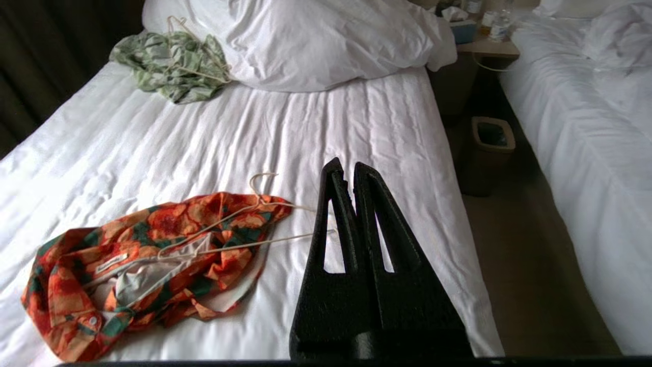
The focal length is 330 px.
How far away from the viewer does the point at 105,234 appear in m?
0.621

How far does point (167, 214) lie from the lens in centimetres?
65.4

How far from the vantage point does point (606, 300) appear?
0.869 m

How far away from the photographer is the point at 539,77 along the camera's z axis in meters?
1.285

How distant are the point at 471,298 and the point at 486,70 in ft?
4.758

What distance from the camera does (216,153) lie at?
85.8 cm

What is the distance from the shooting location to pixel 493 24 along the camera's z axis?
5.137ft

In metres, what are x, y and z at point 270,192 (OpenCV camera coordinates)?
(-0.127, 0.020, 0.762)

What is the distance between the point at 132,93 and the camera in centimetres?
104.2

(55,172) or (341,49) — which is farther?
(341,49)

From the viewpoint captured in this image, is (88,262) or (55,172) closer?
(88,262)

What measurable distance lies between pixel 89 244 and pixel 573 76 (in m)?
1.527

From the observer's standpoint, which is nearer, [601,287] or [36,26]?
[601,287]

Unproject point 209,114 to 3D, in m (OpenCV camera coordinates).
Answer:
(-0.345, -0.206, 0.982)

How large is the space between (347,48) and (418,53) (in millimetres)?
260

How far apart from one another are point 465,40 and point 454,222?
1.160 m

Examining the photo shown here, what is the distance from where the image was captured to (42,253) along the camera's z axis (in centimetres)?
57.2
